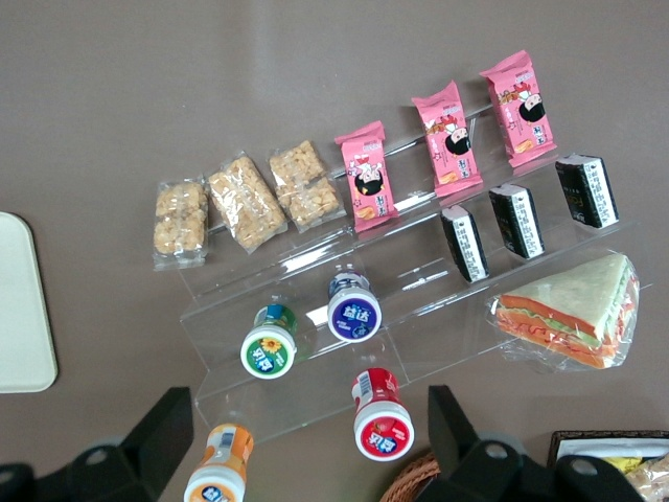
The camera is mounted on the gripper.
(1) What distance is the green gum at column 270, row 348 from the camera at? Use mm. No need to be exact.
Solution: The z-distance from the camera to the green gum at column 270, row 348 is 409mm.
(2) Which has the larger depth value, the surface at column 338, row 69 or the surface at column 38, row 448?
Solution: Between the surface at column 338, row 69 and the surface at column 38, row 448, the one lying at greater depth is the surface at column 38, row 448.
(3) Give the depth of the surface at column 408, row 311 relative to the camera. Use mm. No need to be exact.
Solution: As far as I can tell, the surface at column 408, row 311 is 581mm from the camera.
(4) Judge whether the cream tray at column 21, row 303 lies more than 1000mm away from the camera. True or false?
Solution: false
